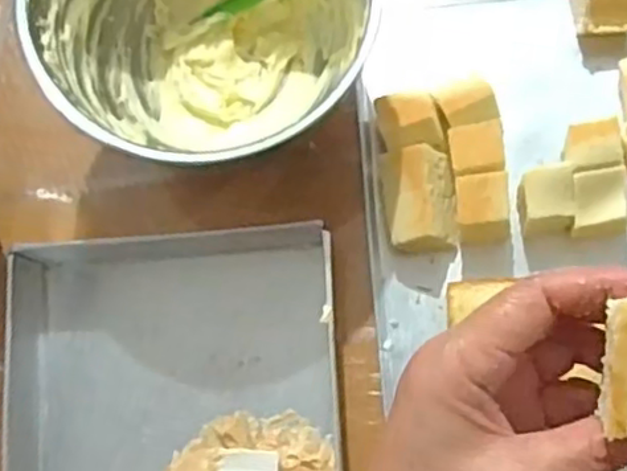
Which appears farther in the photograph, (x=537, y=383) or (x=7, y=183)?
(x=7, y=183)

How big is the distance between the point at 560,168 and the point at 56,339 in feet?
1.184

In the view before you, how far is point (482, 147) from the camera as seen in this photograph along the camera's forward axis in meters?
0.521

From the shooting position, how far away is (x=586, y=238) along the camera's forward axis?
20.83 inches

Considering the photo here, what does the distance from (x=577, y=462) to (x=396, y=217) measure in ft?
1.032

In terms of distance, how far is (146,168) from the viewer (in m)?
0.590

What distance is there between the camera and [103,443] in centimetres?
55.9

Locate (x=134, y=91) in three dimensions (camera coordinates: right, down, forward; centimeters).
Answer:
(-12.2, -10.0, 57.7)

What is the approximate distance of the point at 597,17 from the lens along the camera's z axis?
535mm

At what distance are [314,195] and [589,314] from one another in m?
0.352

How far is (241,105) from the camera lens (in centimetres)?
58.6

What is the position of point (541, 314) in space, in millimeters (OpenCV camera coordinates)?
(73, 25, 243)

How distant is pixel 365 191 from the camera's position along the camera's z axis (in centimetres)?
56.2

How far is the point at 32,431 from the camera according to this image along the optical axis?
1.821ft

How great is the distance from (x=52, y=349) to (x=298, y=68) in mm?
261

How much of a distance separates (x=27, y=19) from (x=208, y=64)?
0.429 ft

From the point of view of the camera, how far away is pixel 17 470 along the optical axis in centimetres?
54.8

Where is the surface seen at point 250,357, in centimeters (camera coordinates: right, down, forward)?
(-4.1, 8.5, 55.6)

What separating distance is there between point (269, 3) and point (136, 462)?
332 millimetres
